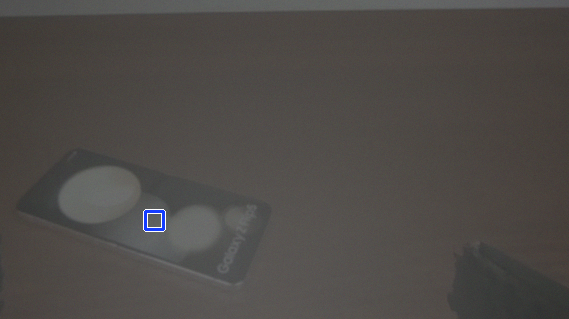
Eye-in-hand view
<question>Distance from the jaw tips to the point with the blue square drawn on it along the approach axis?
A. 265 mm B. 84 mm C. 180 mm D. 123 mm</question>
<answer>C</answer>
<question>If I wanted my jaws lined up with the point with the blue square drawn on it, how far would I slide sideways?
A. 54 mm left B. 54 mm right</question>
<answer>A</answer>
